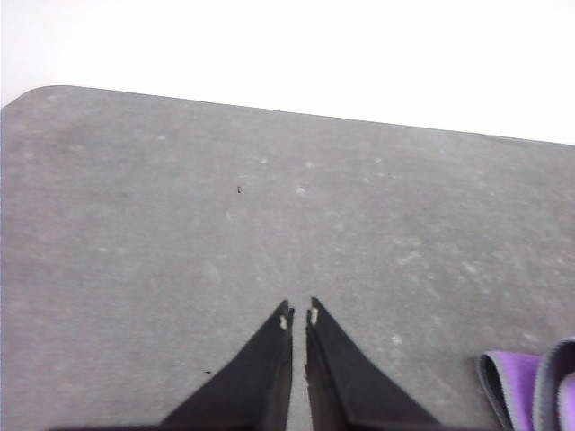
(1) Give the depth of the point at (260, 372) relative to the camera.
Solution: 3 inches.
(2) Looking at this photo, what's the depth of the point at (467, 140)?
Solution: 30 inches.
(3) The point at (334, 74) — depth?
Solution: 28 inches.
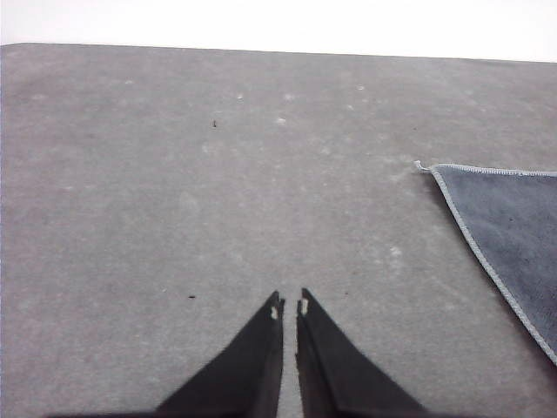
(4) Give the depth of the point at (65, 300) relative to the camera.
Solution: 10 inches.
(5) Looking at this photo, what's the depth of the point at (522, 67)?
Solution: 29 inches.
(6) The point at (503, 88) — depth?
Solution: 24 inches.
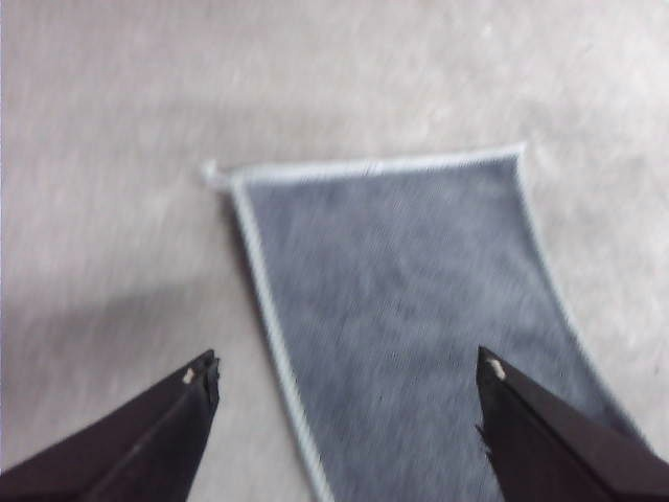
(7) Give the depth of the point at (329, 181) relative to the camera.
Solution: 11 inches.
(8) Looking at this photo, what's the depth of the point at (392, 445)?
Solution: 9 inches.
(9) The point at (132, 224) — depth?
Solution: 8 inches.
